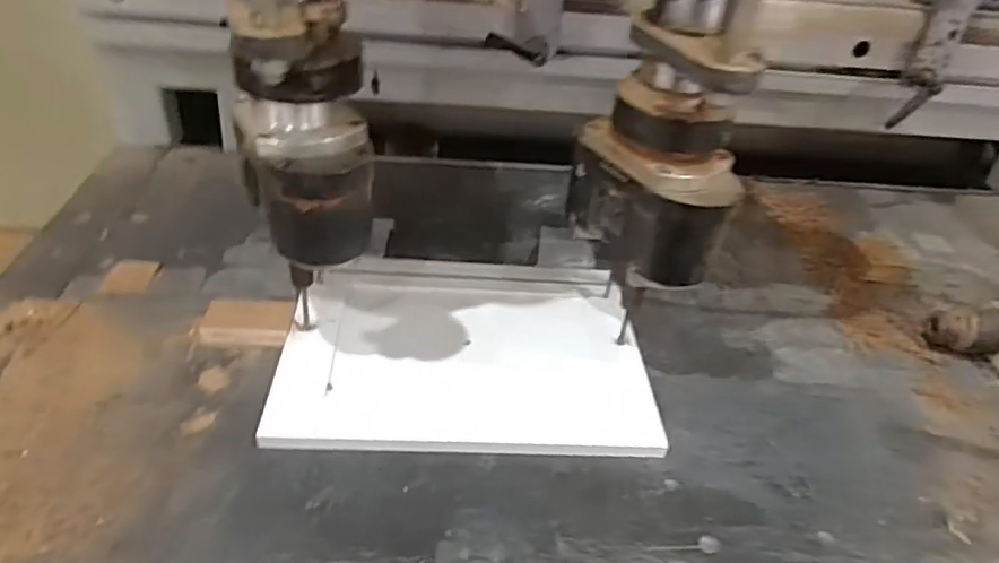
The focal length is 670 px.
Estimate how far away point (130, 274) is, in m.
0.593
